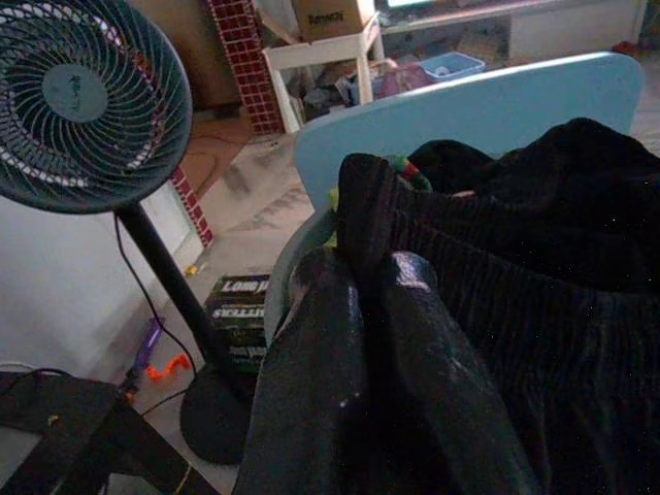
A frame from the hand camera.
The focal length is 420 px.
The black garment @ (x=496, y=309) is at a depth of 116 mm.
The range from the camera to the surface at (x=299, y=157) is 459 mm.
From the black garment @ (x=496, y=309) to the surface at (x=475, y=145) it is 378 mm.
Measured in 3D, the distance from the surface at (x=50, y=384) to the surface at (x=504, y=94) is 626 mm.
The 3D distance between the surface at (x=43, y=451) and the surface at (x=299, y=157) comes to 417 mm.
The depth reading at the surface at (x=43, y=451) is 447 mm.
